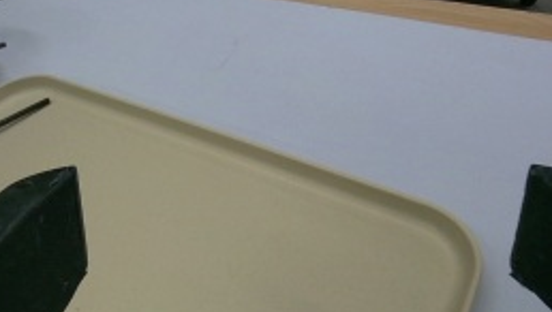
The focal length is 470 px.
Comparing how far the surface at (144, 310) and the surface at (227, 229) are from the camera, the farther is the surface at (227, 229).
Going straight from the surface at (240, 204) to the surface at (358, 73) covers 15.7 centimetres.
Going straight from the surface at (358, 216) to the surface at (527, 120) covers 14.1 centimetres.
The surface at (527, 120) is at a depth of 30.5 centimetres.
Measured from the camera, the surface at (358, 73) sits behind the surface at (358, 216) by 11.0 centimetres.
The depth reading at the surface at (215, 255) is 24.0 centimetres.
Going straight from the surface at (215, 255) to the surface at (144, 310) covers 4.4 centimetres.
